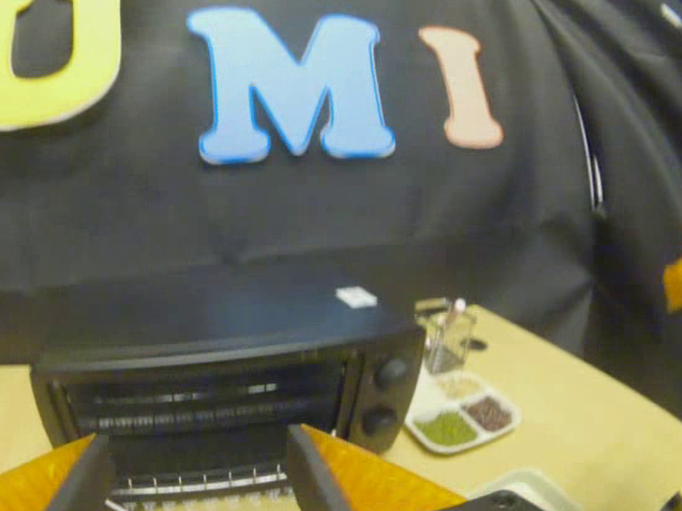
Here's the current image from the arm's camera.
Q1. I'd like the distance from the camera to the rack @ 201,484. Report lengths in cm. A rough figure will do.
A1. The distance from the camera to the rack @ 201,484 comes out to 31 cm.

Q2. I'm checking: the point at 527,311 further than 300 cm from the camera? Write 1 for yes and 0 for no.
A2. 0

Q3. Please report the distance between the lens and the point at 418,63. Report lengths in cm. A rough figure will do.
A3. Along the camera's viewing axis, the point at 418,63 is 73 cm out.

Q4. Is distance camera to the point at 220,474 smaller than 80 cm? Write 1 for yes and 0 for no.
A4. 1

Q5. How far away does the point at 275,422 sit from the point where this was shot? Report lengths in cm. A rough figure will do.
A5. In this image, the depth of the point at 275,422 is roughly 42 cm.

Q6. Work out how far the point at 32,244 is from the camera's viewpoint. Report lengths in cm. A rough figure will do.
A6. Looking through the camera, the point at 32,244 is about 47 cm away.

